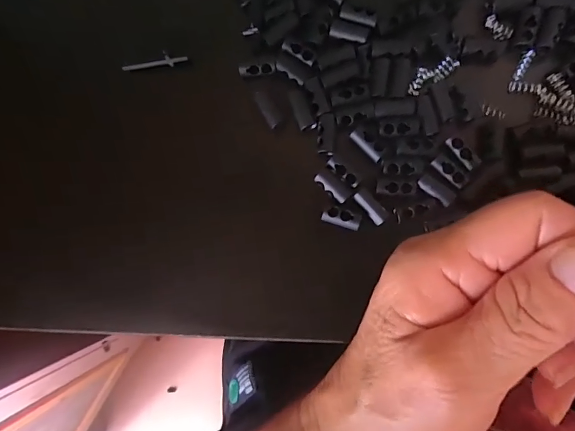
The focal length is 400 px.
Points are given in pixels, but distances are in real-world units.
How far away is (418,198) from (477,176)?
0.090ft

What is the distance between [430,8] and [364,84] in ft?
0.15

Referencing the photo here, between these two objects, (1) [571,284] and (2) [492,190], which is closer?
(1) [571,284]

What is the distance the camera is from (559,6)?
178mm

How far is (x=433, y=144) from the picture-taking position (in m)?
0.18

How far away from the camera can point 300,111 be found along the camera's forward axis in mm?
187

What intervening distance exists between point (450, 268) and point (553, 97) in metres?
0.11

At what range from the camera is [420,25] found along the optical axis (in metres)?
0.18

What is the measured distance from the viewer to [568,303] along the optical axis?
10.7 centimetres

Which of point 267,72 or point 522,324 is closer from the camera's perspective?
point 522,324

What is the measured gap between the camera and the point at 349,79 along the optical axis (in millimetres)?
186

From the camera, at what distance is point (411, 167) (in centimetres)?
18.0

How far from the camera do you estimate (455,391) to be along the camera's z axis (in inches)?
4.35

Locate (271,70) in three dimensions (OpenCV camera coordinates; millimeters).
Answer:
(-8, -70, 190)

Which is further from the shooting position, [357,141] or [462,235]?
[357,141]

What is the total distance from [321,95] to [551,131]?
0.339 ft

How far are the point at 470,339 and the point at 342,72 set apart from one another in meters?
0.13

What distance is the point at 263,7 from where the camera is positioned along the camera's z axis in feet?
0.63

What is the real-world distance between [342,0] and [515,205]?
0.13m

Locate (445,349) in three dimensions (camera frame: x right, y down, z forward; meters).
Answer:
(0.046, 0.039, 0.114)

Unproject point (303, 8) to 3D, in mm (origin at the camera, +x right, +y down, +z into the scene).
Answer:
(8, -99, 189)
